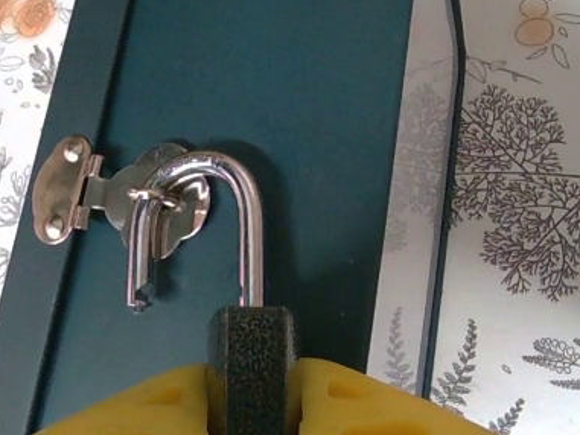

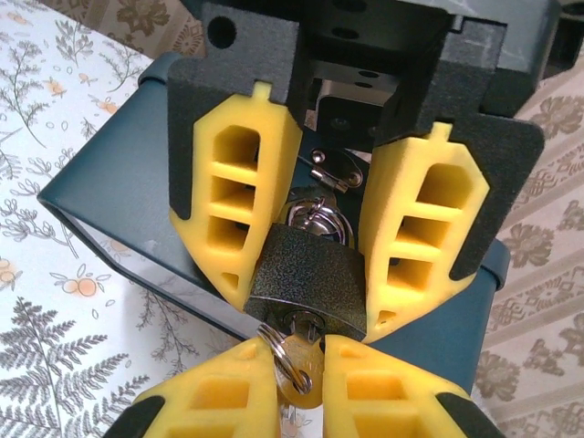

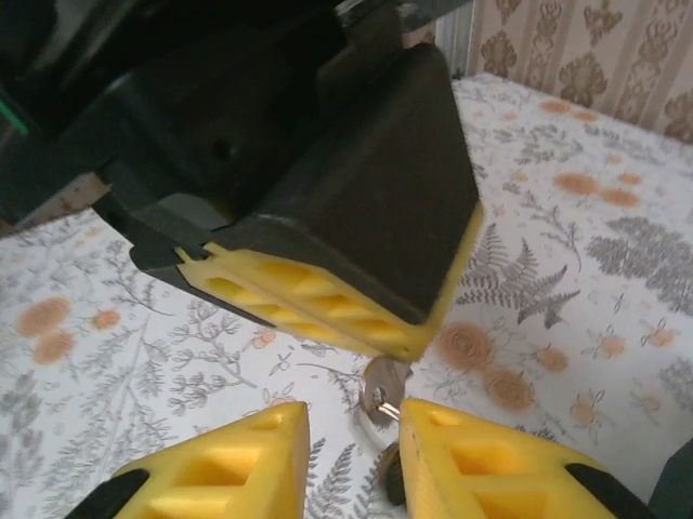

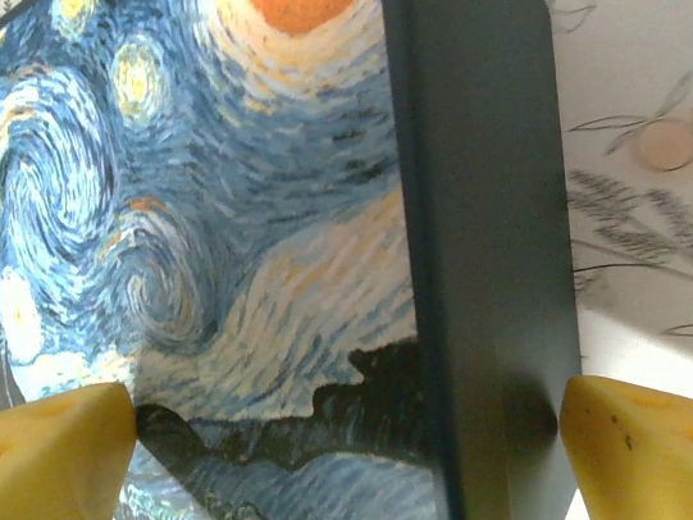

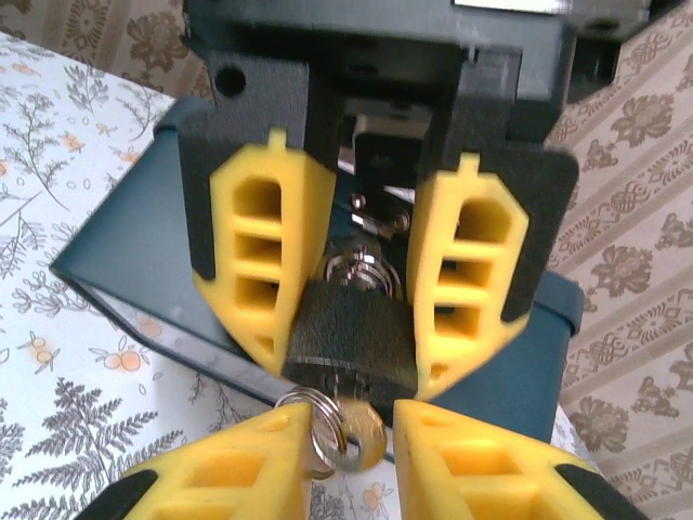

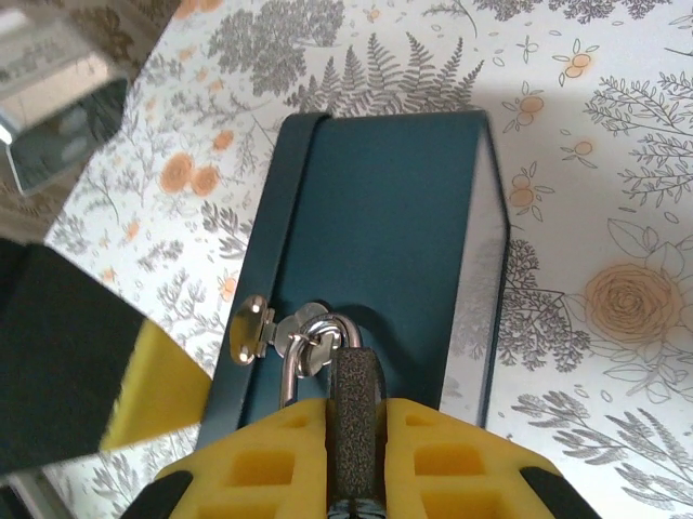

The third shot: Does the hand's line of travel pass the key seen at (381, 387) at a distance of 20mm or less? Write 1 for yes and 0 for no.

1

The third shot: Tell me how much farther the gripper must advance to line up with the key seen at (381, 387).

That'd be 8mm.

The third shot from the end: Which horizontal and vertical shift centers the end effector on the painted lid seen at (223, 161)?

Slide 19mm left and 46mm up.

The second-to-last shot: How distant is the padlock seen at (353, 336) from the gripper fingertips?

About 19mm.

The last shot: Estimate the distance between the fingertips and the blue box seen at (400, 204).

It's 66mm.

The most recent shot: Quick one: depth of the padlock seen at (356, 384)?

79mm or so.

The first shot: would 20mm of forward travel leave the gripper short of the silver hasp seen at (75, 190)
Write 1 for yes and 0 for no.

1

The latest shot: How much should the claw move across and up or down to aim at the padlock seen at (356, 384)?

About 0mm right and 17mm up.

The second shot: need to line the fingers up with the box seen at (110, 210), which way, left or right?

Left, no doubt.

